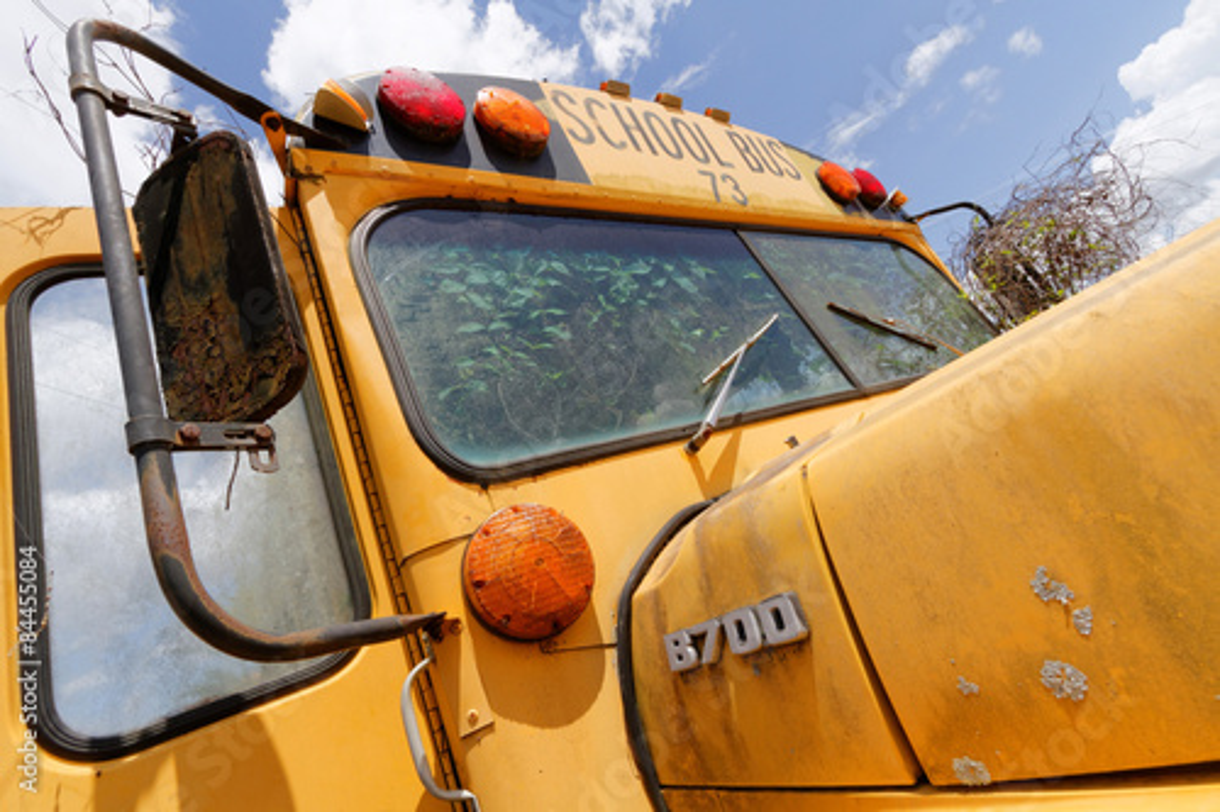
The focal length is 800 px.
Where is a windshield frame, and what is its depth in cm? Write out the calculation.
Location: (599, 447)
Edges: (374, 330), (916, 379)
Size in pixels = √((916 − 374)² + (379 − 330)²) = 544 px
True size ≈ 98.7 cm
Distance from the camera = focal length × true size ÷ size in pixels = 800 × 98.7 ÷ 544 = 145.1 cm
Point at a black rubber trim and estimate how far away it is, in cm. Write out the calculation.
Location: (30, 537)
Edges: (10, 298), (225, 713)
Size in pixels = √((225 − 10)² + (713 − 298)²) = 467 px
True size ≈ 72.3 cm
Distance from the camera = focal length × true size ÷ size in pixels = 800 × 72.3 ÷ 467 = 123.9 cm
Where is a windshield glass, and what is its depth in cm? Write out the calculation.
Location: (577, 327)
Edges: (372, 298), (821, 347)
Size in pixels = √((821 − 372)² + (347 − 298)²) = 452 px
True size ≈ 98.6 cm
Distance from the camera = focal length × true size ÷ size in pixels = 800 × 98.6 ÷ 452 = 174.5 cm
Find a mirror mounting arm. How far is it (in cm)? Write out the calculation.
Location: (147, 386)
Edges: (74, 25), (259, 659)
Size in pixels = √((259 − 74)² + (659 − 25)²) = 660 px
True size ≈ 78.8 cm
Distance from the camera = focal length × true size ÷ size in pixels = 800 × 78.8 ÷ 660 = 95.5 cm
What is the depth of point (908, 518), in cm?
100.6
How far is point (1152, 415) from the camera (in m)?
0.849
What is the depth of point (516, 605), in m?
1.275
